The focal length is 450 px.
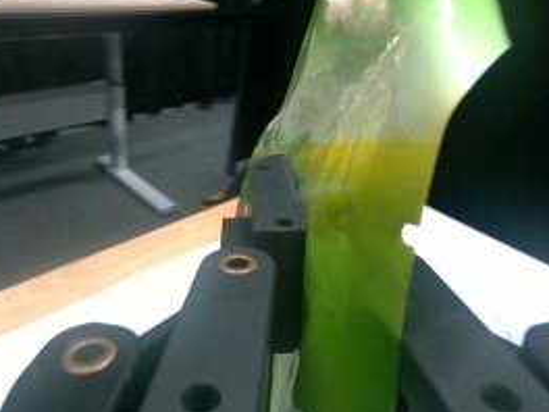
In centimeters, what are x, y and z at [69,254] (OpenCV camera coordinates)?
(-65.8, 15.7, 142.5)

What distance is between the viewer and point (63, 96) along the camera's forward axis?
1621 millimetres

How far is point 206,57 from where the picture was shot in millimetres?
2537

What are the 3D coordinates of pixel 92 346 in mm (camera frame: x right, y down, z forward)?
(-25, 19, 60)

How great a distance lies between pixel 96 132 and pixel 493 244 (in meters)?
2.138

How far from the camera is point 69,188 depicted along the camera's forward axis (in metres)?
1.769

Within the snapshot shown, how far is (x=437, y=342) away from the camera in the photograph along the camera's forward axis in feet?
0.201

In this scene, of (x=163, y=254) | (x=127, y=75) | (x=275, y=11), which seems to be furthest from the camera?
(x=127, y=75)

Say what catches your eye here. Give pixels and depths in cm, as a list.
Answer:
- pouch (381, 165): 6.5 cm

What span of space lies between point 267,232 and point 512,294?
0.439 meters

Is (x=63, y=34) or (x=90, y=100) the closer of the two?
(x=63, y=34)

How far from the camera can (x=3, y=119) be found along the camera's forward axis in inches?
58.86

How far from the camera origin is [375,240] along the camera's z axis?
6.7cm

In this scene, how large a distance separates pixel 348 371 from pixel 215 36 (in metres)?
2.647

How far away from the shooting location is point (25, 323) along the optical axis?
351 millimetres

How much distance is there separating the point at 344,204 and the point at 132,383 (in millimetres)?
40

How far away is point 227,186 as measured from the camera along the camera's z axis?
1927 mm

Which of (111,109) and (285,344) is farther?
(111,109)
